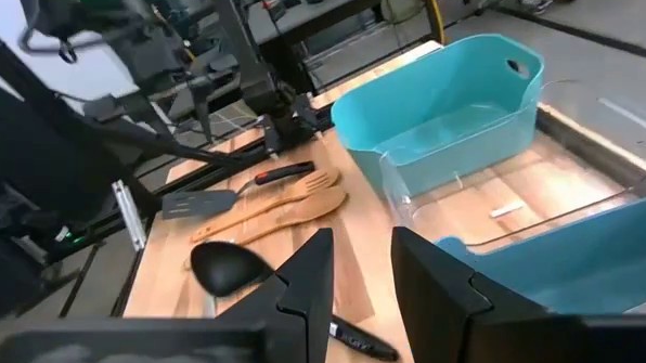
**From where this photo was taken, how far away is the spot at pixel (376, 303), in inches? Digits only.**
16.3

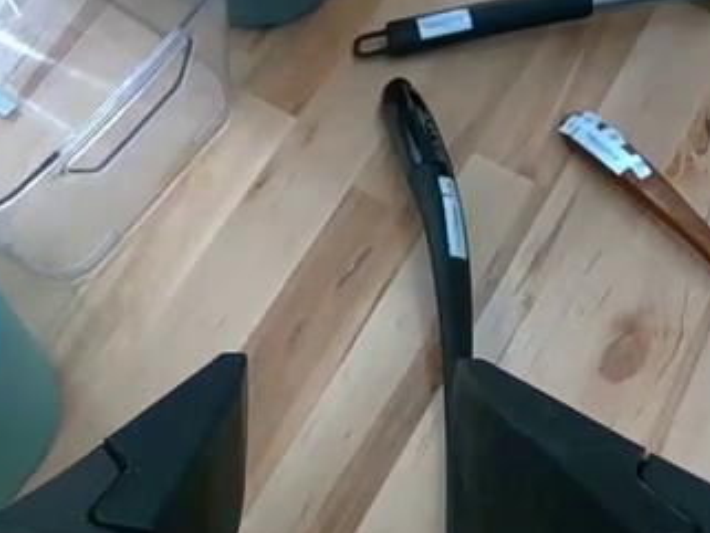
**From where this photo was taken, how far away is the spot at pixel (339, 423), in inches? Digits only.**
13.0

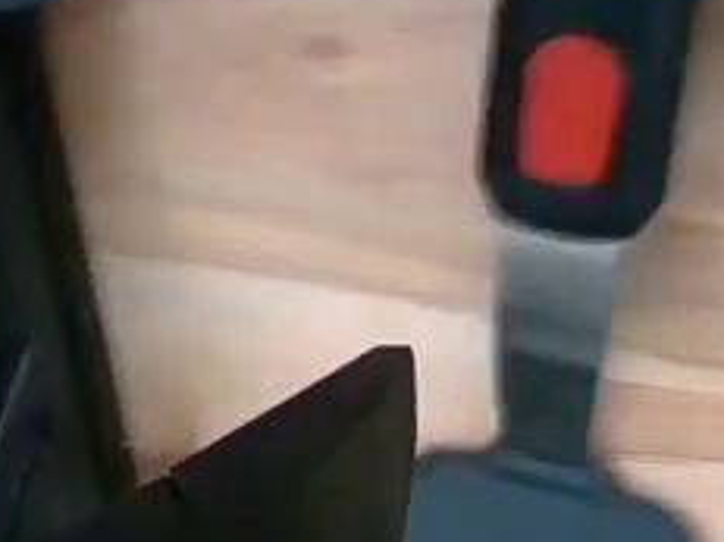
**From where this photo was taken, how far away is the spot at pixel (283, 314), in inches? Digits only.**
8.0

